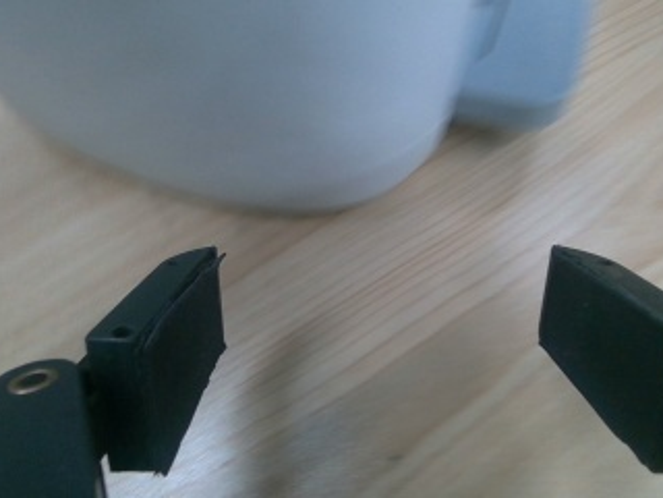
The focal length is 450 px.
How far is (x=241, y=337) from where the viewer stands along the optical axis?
144 mm

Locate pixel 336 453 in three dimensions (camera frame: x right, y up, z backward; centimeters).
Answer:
(0.1, -5.8, -12.7)

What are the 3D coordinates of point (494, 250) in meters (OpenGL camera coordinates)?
(0.056, 0.000, -0.154)

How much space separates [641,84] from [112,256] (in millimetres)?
215

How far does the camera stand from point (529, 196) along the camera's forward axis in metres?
0.163

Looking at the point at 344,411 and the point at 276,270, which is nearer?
the point at 344,411

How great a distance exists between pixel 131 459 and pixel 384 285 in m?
0.097

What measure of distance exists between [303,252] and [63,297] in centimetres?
8.4

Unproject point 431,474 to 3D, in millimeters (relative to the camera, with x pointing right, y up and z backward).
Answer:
(28, -62, -123)

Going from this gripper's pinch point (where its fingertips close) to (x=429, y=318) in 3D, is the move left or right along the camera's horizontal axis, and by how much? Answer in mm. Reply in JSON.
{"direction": "right", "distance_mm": 21}

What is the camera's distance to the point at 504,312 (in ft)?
0.470

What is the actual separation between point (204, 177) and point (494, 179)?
106 mm

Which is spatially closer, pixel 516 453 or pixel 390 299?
pixel 516 453

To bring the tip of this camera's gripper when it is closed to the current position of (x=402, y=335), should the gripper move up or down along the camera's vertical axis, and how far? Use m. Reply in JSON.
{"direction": "down", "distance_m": 0.020}

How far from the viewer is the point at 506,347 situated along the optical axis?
0.453ft

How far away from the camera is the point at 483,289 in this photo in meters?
0.147

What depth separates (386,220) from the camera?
163mm

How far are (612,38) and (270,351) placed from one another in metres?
0.194

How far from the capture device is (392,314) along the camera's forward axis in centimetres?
14.5

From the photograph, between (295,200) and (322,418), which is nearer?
(322,418)

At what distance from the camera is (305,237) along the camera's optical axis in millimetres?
161

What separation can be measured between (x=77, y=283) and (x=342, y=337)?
3.71 inches

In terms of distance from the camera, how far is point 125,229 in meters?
0.166

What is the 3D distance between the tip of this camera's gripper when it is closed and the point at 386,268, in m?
0.041

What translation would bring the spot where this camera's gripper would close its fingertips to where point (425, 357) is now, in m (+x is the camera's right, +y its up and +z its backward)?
(0.019, -0.026, -0.025)
